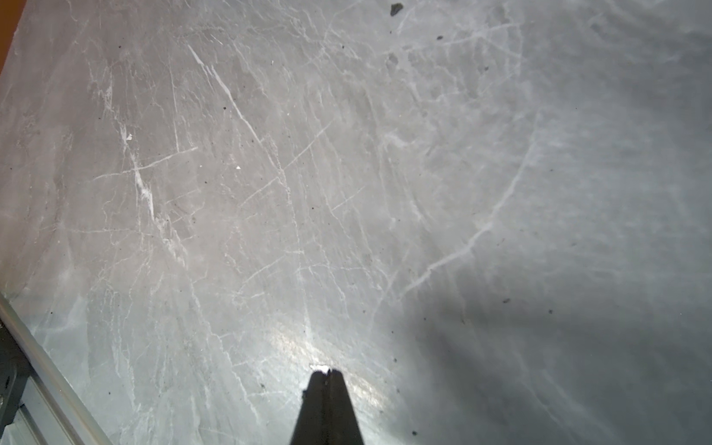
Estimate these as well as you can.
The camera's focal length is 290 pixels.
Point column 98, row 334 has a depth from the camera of 212 millimeters.
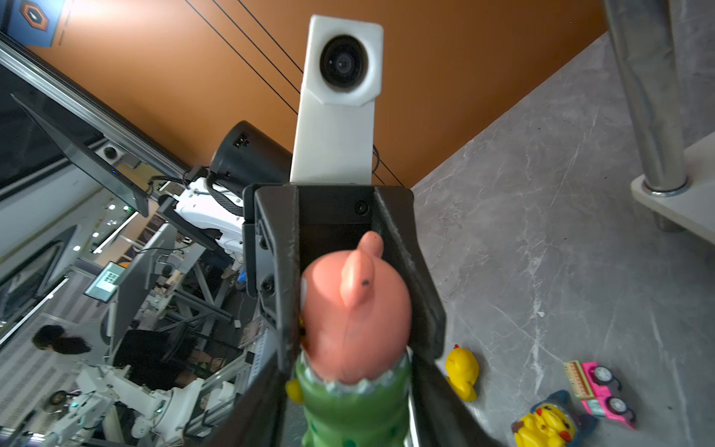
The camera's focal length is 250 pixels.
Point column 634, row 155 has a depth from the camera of 337 millimeters.
